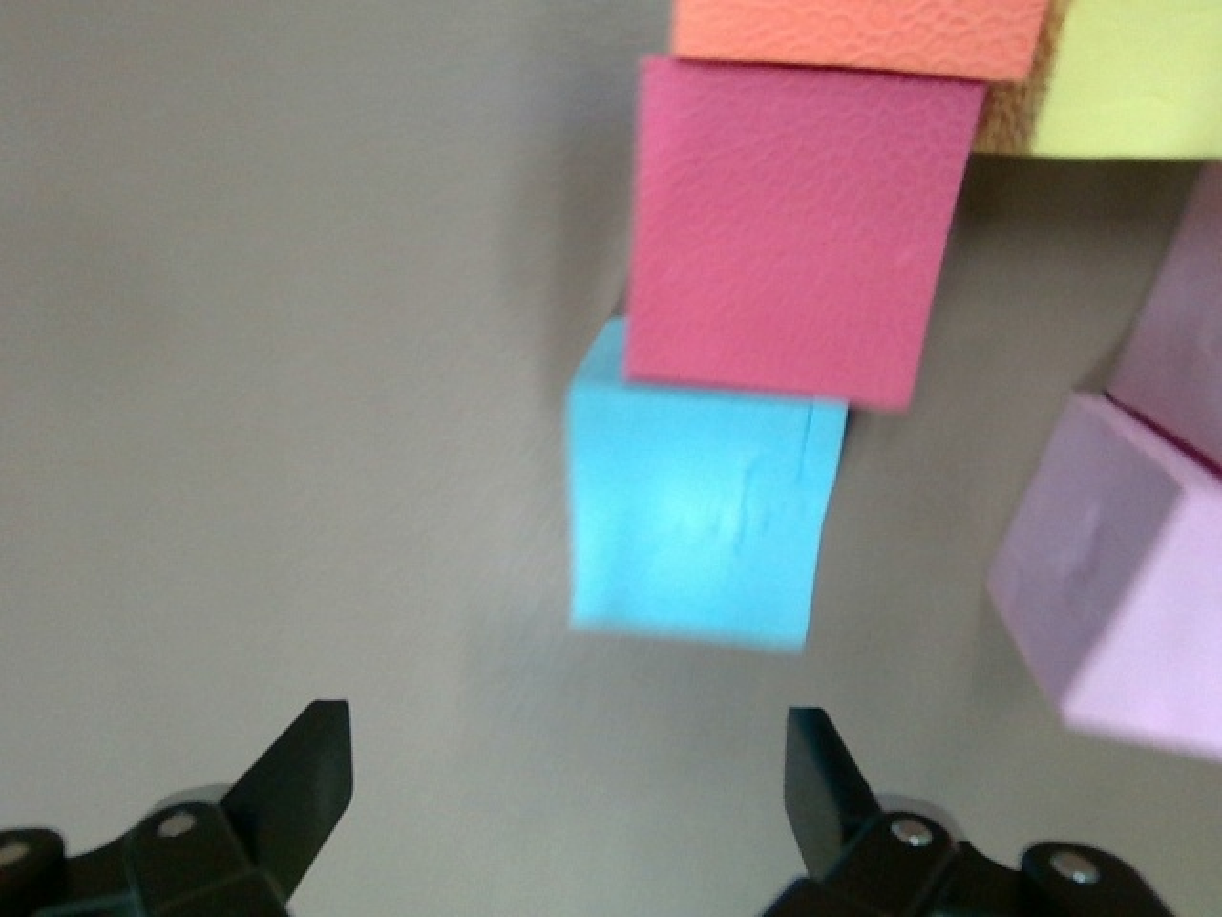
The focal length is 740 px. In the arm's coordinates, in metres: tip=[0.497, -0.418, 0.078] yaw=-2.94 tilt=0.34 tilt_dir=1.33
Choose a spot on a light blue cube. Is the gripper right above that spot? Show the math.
Light blue cube: at (697, 505)
Going straight down, the gripper lands at: (623, 558)
Error right in the picture: about 0.026 m
Error up in the picture: about 0.049 m
Picture right, in the arm's axes = (cos(yaw), sin(yaw)) = (cos(-2.94), sin(-2.94)) = (-0.980, -0.200)
Picture up, in the arm's axes = (-sin(yaw), cos(yaw)) = (0.200, -0.980)
Move = error right * picture right + error up * picture up = 0.026 * (-0.980, -0.200) + 0.049 * (0.200, -0.980) = (-0.016, -0.053) m
Goal = tip + move = (0.497, -0.418) + (-0.016, -0.053) = (0.481, -0.471) m
Length of the move = sqrt((-0.016)^2 + (-0.053)^2) = 0.055 m
Lined up (within 0.02 m)? 0.055 >= 0.02, so no
